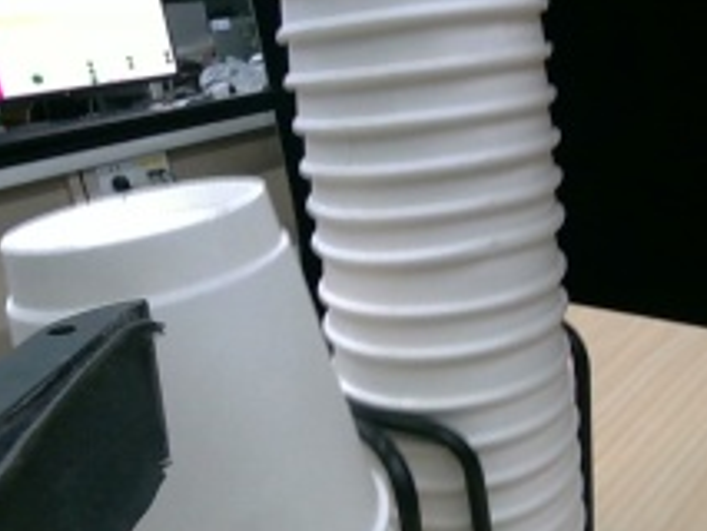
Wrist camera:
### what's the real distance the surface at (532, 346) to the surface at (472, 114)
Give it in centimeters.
7.8 centimeters

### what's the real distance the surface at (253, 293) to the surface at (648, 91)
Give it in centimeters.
106.1 centimeters

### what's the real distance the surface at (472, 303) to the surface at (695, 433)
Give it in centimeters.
25.3 centimeters

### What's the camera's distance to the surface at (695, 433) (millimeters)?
393 millimeters

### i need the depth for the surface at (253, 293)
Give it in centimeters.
16.1 centimeters

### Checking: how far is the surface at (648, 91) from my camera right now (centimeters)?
106.6 centimeters

